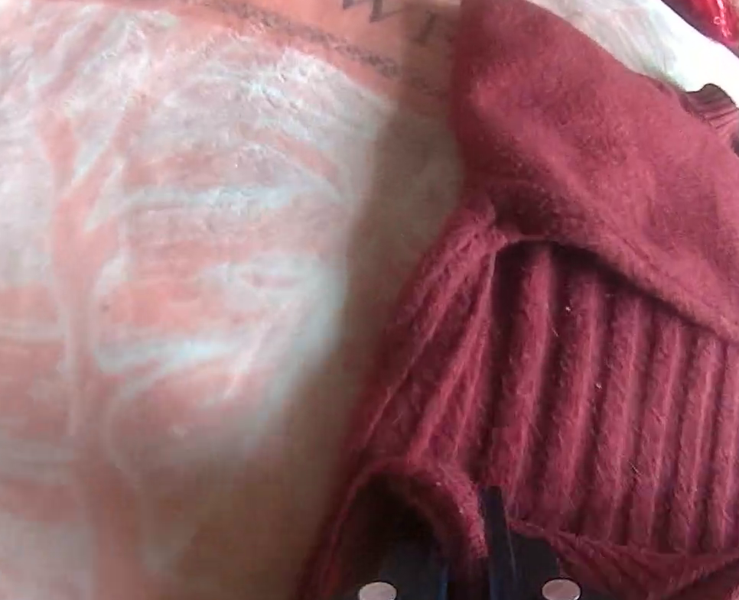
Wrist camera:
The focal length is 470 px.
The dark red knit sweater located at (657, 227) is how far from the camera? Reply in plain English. From where the picture was taken, the dark red knit sweater located at (657, 227) is about 7.0 inches away.
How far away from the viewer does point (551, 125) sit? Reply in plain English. In this image, the depth of point (551, 125) is roughly 7.1 inches.
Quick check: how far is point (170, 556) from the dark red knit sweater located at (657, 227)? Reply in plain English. The 3D distance between point (170, 556) and the dark red knit sweater located at (657, 227) comes to 8.7 inches.
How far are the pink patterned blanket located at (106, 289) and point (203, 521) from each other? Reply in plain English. Between the pink patterned blanket located at (106, 289) and point (203, 521), the distance is 3.1 inches.
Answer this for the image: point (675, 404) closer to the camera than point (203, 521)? Nope
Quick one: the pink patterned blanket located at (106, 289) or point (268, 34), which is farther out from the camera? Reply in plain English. From the camera's viewpoint, the farther of point (268, 34) and the pink patterned blanket located at (106, 289) is point (268, 34).
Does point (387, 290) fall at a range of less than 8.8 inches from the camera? Yep
